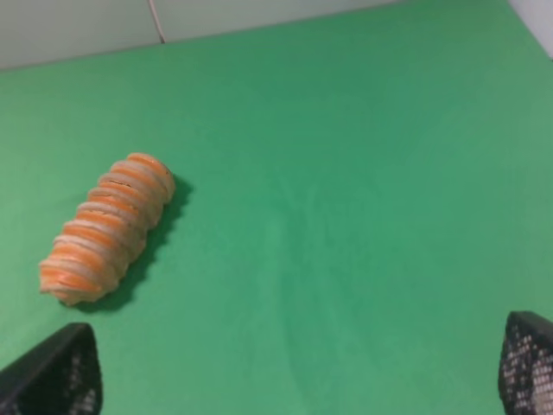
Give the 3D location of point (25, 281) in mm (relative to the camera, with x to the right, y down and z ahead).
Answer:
(-214, 62, 450)

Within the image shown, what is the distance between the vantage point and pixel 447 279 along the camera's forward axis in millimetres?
410

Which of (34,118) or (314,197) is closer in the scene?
(314,197)

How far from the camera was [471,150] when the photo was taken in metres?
0.494

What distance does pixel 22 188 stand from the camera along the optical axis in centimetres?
52.0

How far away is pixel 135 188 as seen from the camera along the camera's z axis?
0.439m

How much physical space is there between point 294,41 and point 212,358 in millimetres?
404

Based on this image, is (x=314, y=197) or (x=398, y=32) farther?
(x=398, y=32)

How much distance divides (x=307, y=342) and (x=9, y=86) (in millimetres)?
485

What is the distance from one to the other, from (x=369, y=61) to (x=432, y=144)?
146 millimetres

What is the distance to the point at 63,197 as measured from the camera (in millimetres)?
507

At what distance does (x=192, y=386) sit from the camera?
0.377 metres

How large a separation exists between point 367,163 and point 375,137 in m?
0.037

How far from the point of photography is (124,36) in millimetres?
642

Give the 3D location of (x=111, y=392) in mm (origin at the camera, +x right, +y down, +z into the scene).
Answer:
(-119, 132, 380)

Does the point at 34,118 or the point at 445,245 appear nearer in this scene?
the point at 445,245

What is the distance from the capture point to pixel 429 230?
1.447 feet
